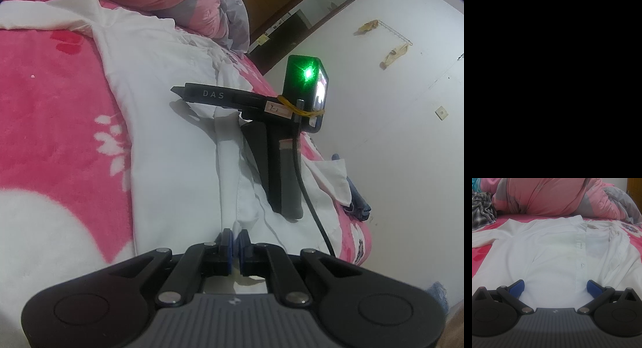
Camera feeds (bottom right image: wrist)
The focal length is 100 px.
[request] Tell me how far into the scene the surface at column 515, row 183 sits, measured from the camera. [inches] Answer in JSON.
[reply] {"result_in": 10.9}
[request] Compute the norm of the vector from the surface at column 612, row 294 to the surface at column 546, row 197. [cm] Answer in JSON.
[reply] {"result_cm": 41.5}
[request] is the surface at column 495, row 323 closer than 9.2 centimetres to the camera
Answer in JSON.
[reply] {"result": true}
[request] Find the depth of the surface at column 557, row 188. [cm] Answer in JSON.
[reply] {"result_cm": 32.1}
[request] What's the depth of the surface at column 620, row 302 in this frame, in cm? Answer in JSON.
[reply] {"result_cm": 5.7}
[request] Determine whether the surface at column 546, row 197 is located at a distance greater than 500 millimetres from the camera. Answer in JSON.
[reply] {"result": false}
